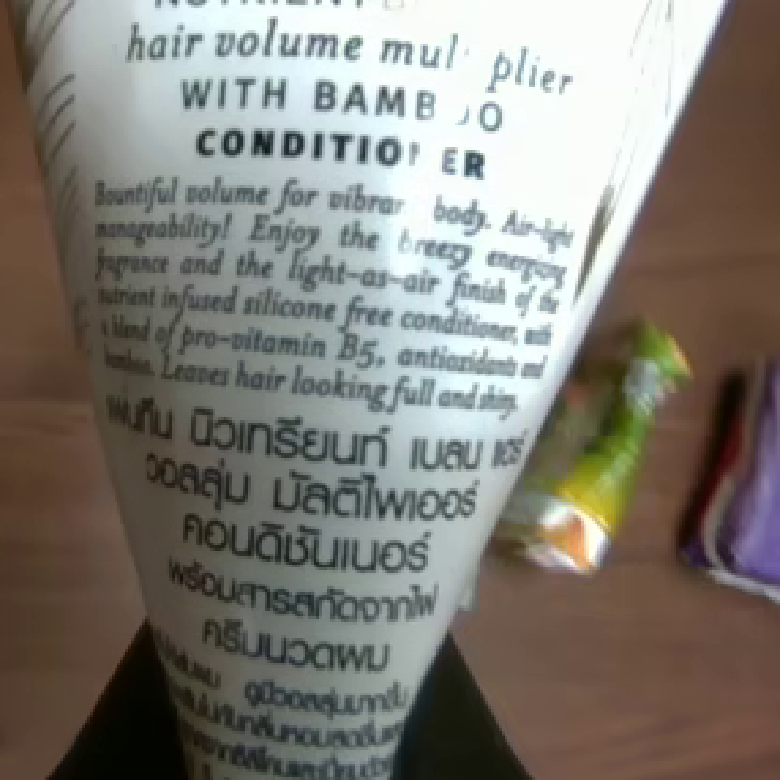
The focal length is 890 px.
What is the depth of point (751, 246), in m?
0.54
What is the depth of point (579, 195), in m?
0.07
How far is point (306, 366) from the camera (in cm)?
6.5
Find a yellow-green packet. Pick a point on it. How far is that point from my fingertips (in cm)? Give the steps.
Where the fingertips would meet: at (256, 632), depth: about 9.5 cm
Yellow-green packet: at (579, 478), depth: about 44.0 cm
Ahead = object depth - fingertip depth = 44.0 - 9.5 = 34.5 cm
Right of the fingertips: about 15.7 cm
Down from the fingertips: about 4.6 cm
Total distance = sqrt(ahead^2 + right^2 + down^2) = sqrt(34.5^2 + 15.7^2 + 4.6^2) = 38.2 cm
